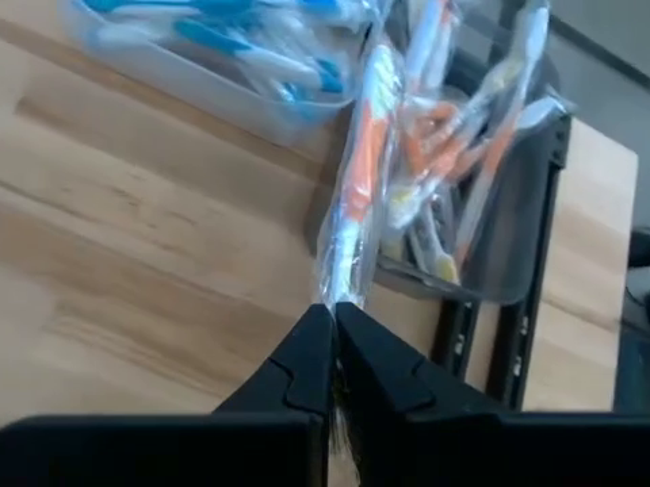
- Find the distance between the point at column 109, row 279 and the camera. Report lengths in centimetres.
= 26.9
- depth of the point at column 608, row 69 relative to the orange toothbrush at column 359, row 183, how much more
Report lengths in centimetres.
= 178.9
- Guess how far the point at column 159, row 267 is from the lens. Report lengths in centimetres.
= 28.2
